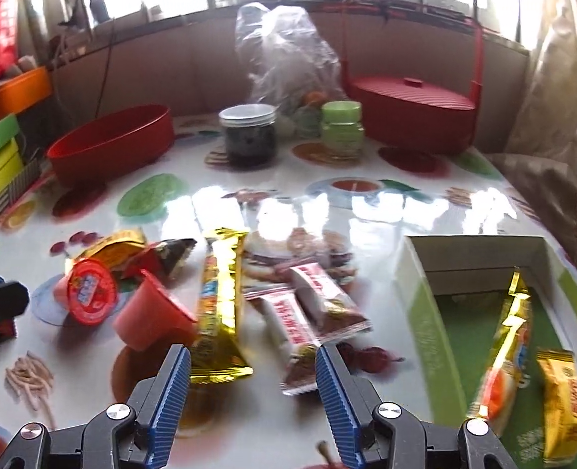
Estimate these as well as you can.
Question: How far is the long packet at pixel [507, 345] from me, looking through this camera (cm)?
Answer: Depth: 14.2 cm.

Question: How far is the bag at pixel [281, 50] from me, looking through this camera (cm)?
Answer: Depth: 38.8 cm.

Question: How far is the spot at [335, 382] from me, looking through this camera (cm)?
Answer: Depth: 8.9 cm.

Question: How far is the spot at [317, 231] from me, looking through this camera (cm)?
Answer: Depth: 26.5 cm.

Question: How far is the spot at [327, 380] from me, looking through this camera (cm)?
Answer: Depth: 9.5 cm.

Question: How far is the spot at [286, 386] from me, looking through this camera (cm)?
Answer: Depth: 14.7 cm.

